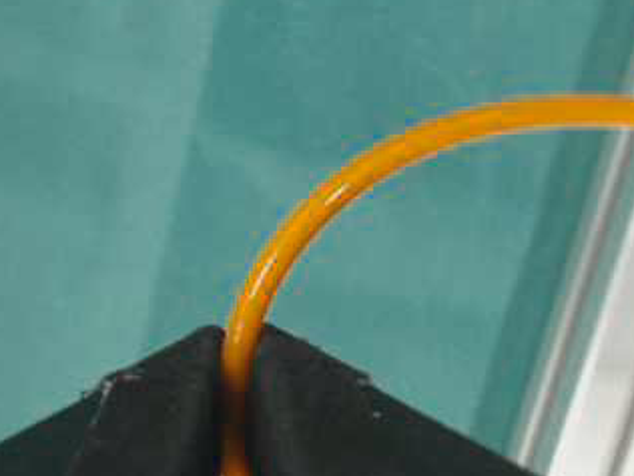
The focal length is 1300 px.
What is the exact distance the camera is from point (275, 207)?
0.293 m

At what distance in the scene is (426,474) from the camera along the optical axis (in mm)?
97

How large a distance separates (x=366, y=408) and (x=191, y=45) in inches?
7.17

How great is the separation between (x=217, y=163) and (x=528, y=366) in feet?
0.286

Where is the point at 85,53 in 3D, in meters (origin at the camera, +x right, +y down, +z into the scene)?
(-0.050, -0.040, 0.282)

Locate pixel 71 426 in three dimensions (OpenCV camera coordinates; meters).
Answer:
(-0.020, 0.016, 0.106)

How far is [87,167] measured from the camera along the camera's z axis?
0.942ft

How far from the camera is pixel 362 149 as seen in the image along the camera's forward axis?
293 millimetres

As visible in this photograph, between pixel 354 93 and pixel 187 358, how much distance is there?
0.163 meters

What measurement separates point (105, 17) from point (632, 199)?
0.387ft

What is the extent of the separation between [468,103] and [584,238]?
4.0 cm

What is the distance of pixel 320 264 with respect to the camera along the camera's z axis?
0.974 ft

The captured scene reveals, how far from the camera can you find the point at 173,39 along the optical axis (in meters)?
0.283

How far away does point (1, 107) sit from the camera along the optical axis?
0.283 m

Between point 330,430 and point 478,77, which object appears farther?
point 478,77

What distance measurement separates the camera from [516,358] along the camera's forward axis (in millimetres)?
307

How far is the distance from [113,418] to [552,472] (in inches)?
7.47

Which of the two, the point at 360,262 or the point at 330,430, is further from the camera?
the point at 360,262

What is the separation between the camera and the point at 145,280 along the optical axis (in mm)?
294

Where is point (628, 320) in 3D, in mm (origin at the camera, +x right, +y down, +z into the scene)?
(65, 17, 278)
